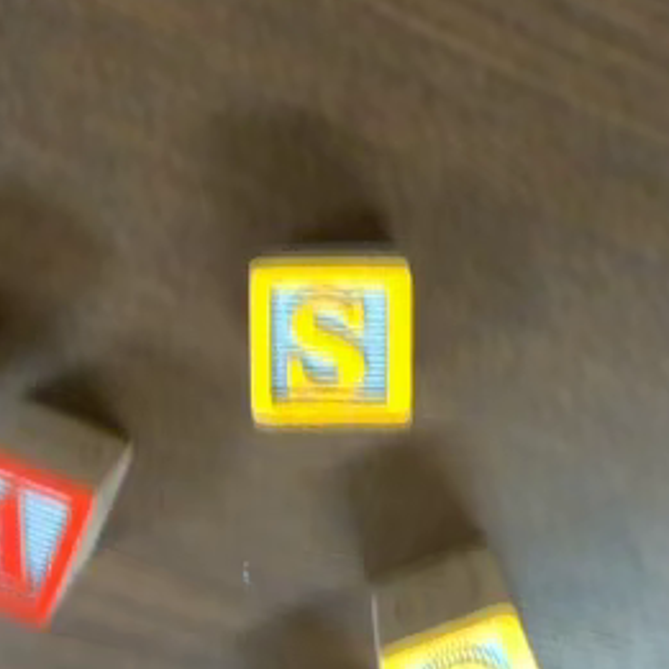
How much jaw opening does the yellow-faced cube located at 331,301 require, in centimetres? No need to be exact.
Around 3 centimetres.
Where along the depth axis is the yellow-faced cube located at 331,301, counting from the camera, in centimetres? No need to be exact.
Around 16 centimetres.
